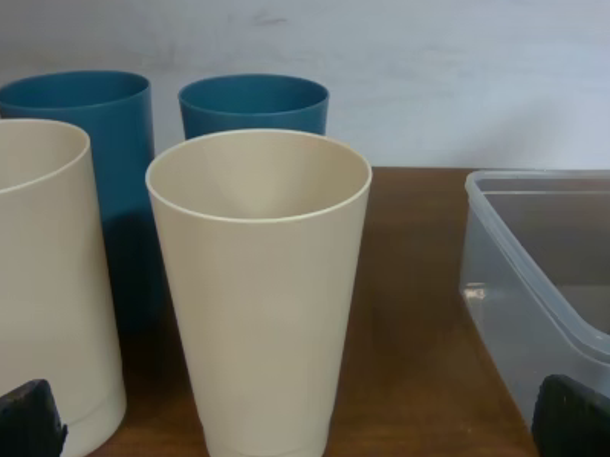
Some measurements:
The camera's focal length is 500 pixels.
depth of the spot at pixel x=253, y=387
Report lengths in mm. 213 mm
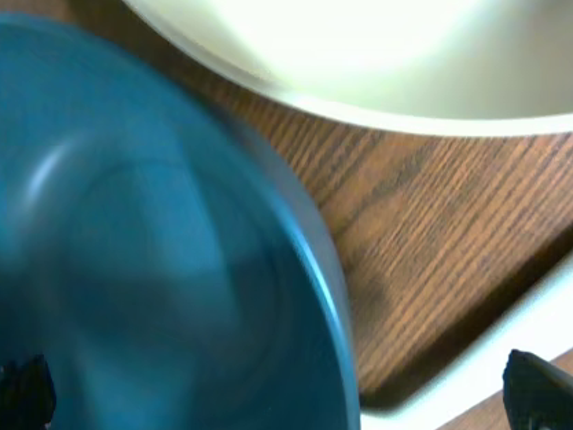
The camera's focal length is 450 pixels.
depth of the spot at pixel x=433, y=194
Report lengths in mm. 132 mm
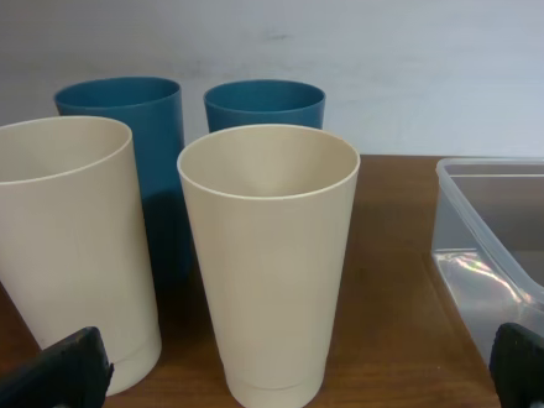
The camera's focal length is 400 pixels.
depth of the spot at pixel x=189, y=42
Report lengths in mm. 568 mm
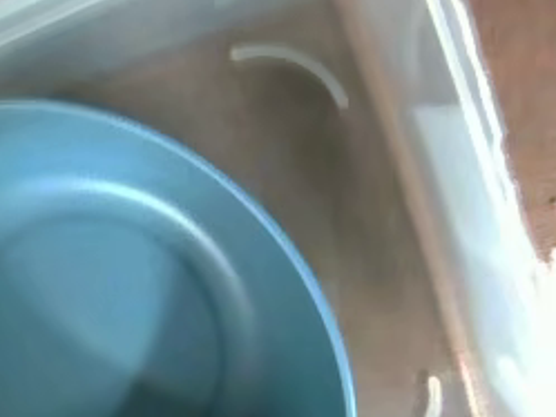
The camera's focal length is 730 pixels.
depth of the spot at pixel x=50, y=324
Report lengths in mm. 233 mm
